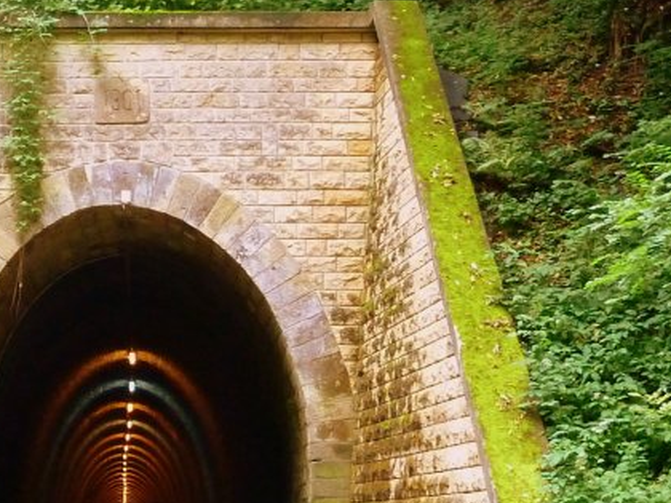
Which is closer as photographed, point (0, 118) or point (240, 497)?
point (0, 118)

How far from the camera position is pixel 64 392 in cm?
1941

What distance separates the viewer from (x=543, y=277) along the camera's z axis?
30.4 feet

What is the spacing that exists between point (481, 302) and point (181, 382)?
454 inches

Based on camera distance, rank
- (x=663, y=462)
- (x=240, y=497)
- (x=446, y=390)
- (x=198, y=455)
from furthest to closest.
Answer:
(x=198, y=455), (x=240, y=497), (x=446, y=390), (x=663, y=462)

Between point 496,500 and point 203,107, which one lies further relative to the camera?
point 203,107

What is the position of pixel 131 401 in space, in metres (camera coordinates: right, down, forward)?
(-4.10, 3.03, 24.32)

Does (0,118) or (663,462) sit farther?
(0,118)

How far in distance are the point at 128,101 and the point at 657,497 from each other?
643cm

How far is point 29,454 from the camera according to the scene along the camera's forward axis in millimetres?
18142

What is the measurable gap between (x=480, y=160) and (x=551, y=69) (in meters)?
1.63

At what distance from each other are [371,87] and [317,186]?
108cm

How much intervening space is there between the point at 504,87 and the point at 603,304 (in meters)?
3.52

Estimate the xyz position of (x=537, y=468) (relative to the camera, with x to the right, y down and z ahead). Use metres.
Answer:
(1.22, 1.33, 7.80)

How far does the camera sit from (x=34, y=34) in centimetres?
1103

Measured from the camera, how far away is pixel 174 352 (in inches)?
726

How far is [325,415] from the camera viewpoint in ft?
36.4

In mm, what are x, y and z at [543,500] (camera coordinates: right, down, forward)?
(1213, 1474, 7533)

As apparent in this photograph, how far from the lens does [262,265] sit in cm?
1123

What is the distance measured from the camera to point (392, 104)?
11.0m

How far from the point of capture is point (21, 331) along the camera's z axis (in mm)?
14023

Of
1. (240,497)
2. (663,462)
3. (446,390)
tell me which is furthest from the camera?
(240,497)

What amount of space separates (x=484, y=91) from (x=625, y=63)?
124 cm
